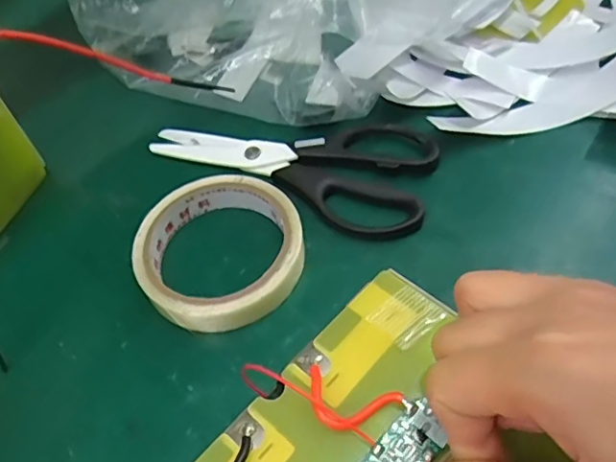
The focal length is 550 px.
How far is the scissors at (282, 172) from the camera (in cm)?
36.5
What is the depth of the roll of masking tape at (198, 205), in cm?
31.6
